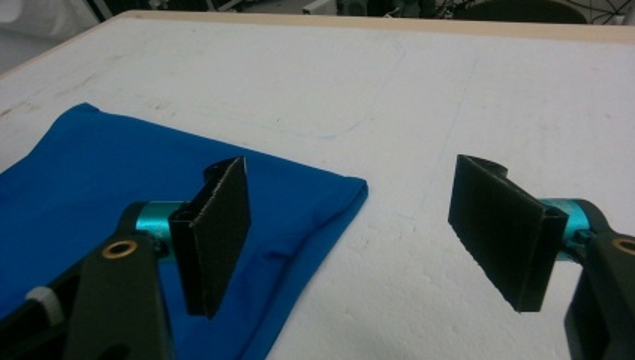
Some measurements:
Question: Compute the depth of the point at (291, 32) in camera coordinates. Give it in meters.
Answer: 0.437 meters

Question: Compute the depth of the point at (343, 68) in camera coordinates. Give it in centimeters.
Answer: 34.6 centimeters

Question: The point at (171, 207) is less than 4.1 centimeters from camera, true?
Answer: no

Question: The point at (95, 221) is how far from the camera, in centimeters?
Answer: 25.1 centimeters

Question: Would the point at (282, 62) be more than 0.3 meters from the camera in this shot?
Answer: yes

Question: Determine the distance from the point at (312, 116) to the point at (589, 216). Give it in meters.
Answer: 0.243 meters

